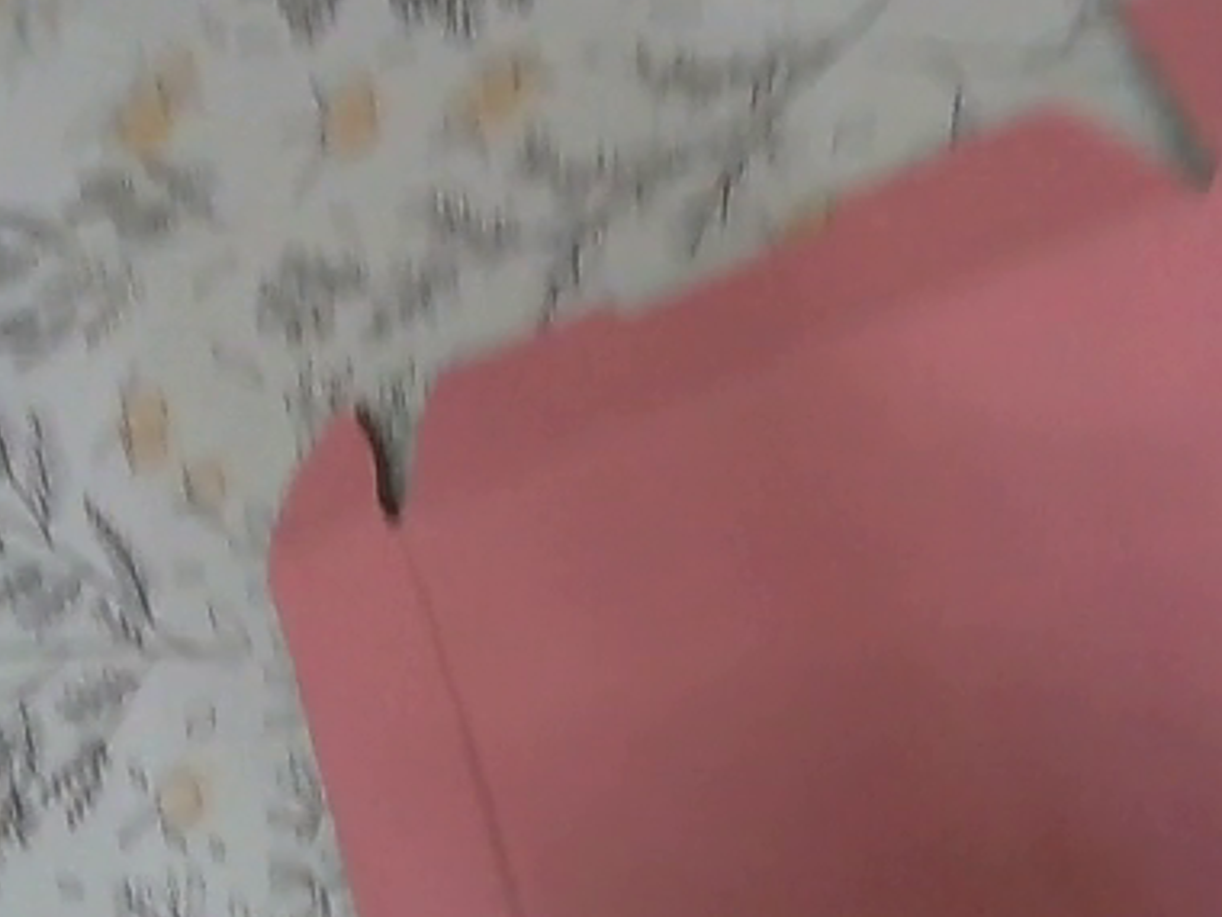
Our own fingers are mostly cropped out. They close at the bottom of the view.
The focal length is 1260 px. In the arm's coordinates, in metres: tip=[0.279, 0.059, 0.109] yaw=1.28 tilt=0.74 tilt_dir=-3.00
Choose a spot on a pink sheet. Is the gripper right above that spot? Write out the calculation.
Pink sheet: pixel (831, 664)
Spot straight below the gripper: (838, 804)
Gap right in the image ~ 0.000 m
Gap up in the image ~ 0.020 m
Image right, in the arm's axes = (cos(yaw), sin(yaw)) = (cos(1.28), sin(1.28)) = (0.287, 0.958)
Image up, in the arm's axes = (-sin(yaw), cos(yaw)) = (-0.958, 0.287)
Move = gap right * image right + gap up * image up = 0.000 * (0.287, 0.958) + 0.020 * (-0.958, 0.287) = (-0.019, 0.006) m
Goal = tip + move = (0.279, 0.059) + (-0.019, 0.006) = (0.260, 0.065) m
Length of the move = sqrt((-0.019)**2 + 0.006**2) = 0.01992 m
Lined up (within 0.02 m)? 0.01992 < 0.02, so yes
